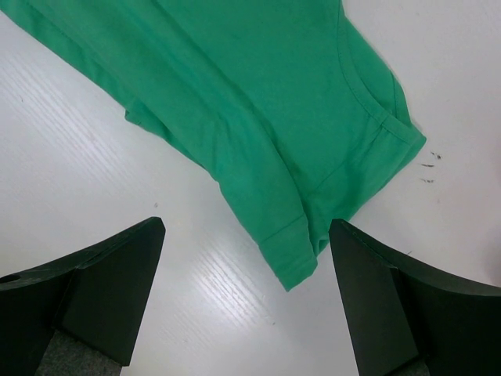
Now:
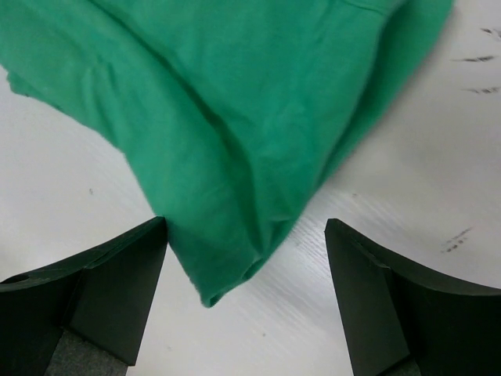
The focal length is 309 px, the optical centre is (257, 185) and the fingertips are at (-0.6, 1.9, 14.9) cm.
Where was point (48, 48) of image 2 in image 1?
[182, 100]
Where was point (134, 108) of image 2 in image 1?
[239, 153]
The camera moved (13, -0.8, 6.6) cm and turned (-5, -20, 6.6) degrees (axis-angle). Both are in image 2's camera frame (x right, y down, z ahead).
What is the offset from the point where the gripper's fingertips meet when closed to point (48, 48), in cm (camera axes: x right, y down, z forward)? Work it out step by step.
Same point in image 1: (182, 100)
Lens distortion: small
Without the rotation = (182, 100) rotated by (5, 20, -6.6) degrees = (280, 76)
Disparity in x = 280 - 48 = 232 px
Pixels from centre = 280 - 257 = 23 px
Depth = (focal length × move right - pixels from centre × move ahead) / disparity = (309 × 13 - 23 × 6.6) / 232 = (4017 - 151.8) / 232 = 3865.2 / 232 = 16.7 cm
Right of the camera ≈ -11.5 cm
Down from the camera ≈ -7.6 cm
From the fingertips = (right, down, depth) - fingertips = (-11.5, -7.6, 16.7) - (-0.6, 1.9, 14.9) = (-10.9, -9.5, 1.8) cm
Between the fingers? no
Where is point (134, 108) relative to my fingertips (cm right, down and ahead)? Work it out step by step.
Same point in image 1: (239, 153)
Lens distortion: small
Without the rotation = (239, 153) rotated by (5, 20, -6.6) degrees = (344, 119)
Disparity in x = 344 - 134 = 210 px
Pixels from centre = 344 - 257 = 87 px
Depth = (focal length × move right - pixels from centre × move ahead) / disparity = (309 × 13 - 87 × 6.6) / 210 = (4017 - 574.2) / 210 = 3442.8 / 210 = 16.4 cm
Right of the camera = (x - centre x) × depth / focal length = (134 - 257) × 16.4 / 309 = -6.5 cm
Down from the camera = (y - centre y) × depth / focal length = (108 - 185) × 16.4 / 309 = -4.1 cm
From the fingertips = (right, down, depth) - fingertips = (-6.5, -4.1, 16.4) - (-0.6, 1.9, 14.9) = (-5.9, -6.0, 1.5) cm
Between the fingers? no
